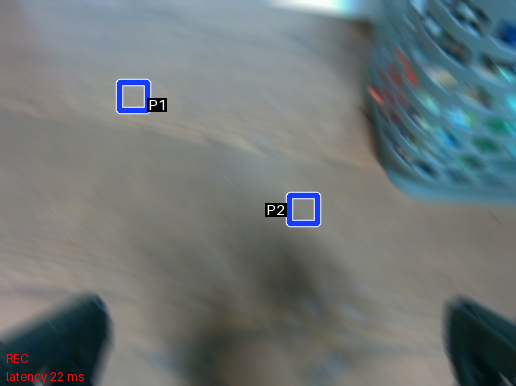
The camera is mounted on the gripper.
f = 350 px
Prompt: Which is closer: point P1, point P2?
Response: point P2

